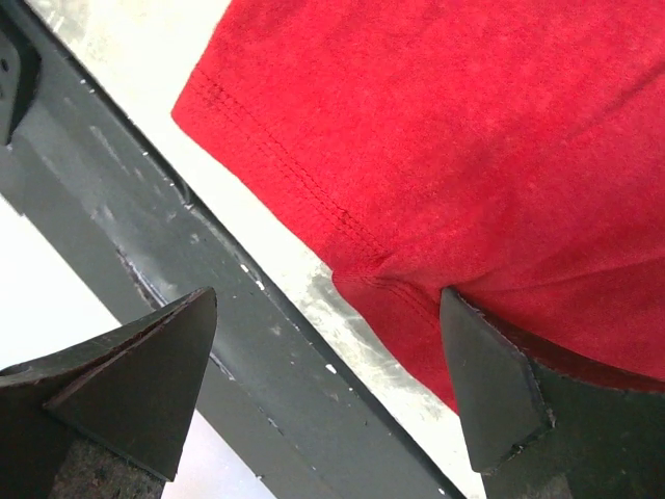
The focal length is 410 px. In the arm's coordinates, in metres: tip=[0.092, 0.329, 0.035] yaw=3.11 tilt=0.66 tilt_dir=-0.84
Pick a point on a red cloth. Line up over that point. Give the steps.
Red cloth: at (472, 145)
Where the gripper would land: (336, 289)
Offset right in the picture: about 0.041 m
Offset up in the picture: about 0.055 m
Picture right, in the arm's axes = (cos(yaw), sin(yaw)) = (cos(3.11), sin(3.11)) = (-1.000, 0.032)
Picture up, in the arm's axes = (-sin(yaw), cos(yaw)) = (-0.032, -1.000)
Move = offset right * picture right + offset up * picture up = 0.041 * (-1.000, 0.032) + 0.055 * (-0.032, -1.000) = (-0.043, -0.054) m
New position = tip + move = (0.092, 0.329) + (-0.043, -0.054) = (0.049, 0.275) m
Length of the move = sqrt((-0.043)^2 + (-0.054)^2) = 0.069 m
Lined up before moving (within 0.02 m)? 0.069 >= 0.02, so no
